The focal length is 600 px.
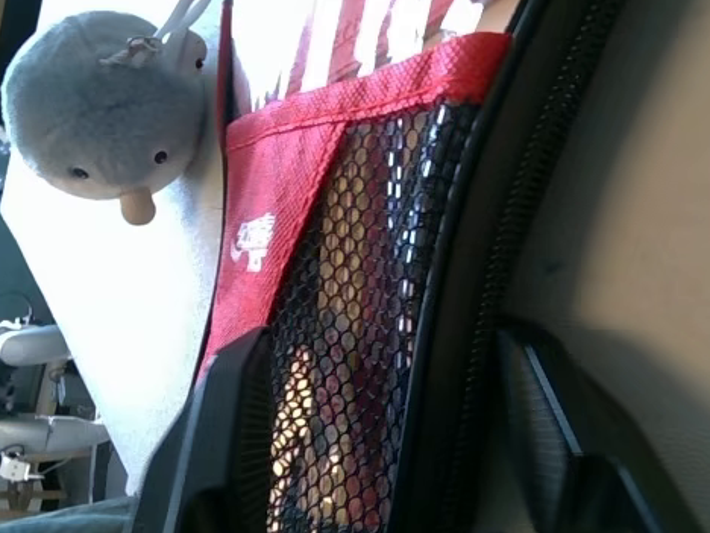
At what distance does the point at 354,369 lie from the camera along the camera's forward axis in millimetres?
126

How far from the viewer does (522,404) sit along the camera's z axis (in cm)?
10.4

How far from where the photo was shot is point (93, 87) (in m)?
0.234

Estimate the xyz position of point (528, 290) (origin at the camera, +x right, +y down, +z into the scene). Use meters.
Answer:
(0.038, 0.005, 0.130)

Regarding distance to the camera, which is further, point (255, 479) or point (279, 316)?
point (279, 316)

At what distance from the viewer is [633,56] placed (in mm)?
119

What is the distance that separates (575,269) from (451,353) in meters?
0.033

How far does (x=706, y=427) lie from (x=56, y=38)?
0.806 ft

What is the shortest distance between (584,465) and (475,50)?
78 mm

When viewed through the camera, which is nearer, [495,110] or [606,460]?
[606,460]

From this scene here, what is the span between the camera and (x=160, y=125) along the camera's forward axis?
0.250 meters

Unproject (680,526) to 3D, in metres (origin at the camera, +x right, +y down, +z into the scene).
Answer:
(0.041, 0.033, 0.071)

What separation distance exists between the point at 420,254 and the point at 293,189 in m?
0.053

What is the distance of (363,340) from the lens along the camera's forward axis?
126 millimetres

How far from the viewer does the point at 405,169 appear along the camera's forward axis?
0.417 feet

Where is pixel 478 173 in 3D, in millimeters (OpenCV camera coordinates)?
(24, -18, 116)

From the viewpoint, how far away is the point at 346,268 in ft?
0.452

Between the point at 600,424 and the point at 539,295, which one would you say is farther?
the point at 539,295

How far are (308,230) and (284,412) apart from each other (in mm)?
45

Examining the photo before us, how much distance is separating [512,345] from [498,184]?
3.2 cm

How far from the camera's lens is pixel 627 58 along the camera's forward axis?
0.120m
